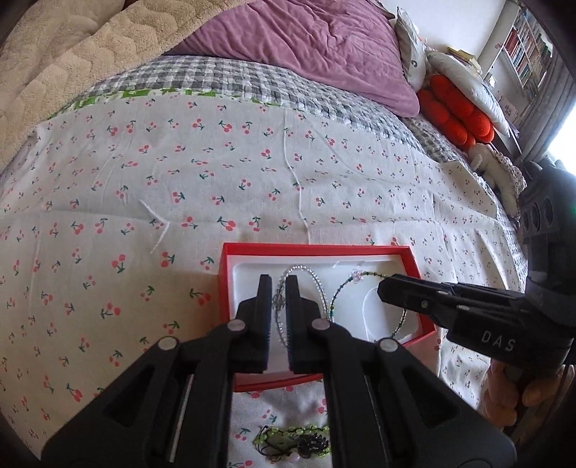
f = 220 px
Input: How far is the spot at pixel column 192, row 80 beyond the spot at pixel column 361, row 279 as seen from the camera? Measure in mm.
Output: 85mm
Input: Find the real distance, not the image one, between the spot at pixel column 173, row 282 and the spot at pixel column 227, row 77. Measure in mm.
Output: 314mm
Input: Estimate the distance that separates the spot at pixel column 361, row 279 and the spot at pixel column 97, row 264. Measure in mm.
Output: 229mm
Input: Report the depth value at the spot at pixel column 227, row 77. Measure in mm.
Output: 290mm
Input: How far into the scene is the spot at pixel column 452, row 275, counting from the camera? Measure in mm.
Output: 262mm
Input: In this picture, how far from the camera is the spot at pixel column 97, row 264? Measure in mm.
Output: 139mm
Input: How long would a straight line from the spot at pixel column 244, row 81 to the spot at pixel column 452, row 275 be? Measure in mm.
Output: 453mm
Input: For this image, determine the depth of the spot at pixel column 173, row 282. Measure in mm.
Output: 155mm
